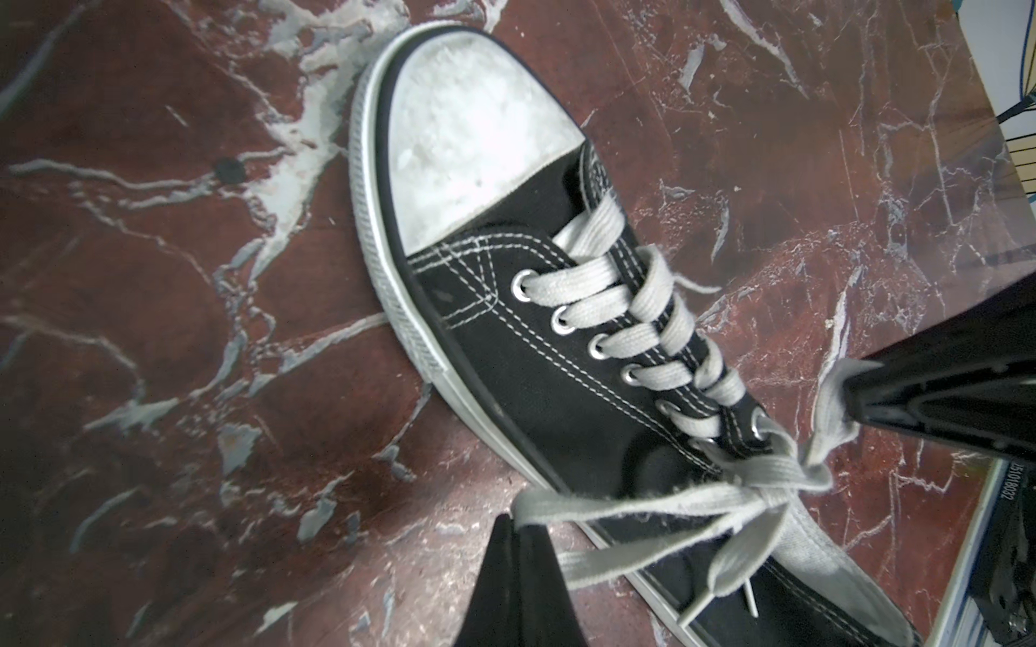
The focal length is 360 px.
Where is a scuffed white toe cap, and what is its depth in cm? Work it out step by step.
Pixel: (480, 126)
Endpoints: (389, 172), (530, 73)
Size in the image = √((530 − 389)² + (172 − 73)²) = 172 px
Physical size ≈ 5.3 cm
Distance from the camera = focal length × physical size ÷ size in the image = 360 × 5.3 ÷ 172 = 11.1 cm
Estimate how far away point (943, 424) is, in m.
0.108
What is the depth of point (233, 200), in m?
0.113
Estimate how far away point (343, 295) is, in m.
0.123
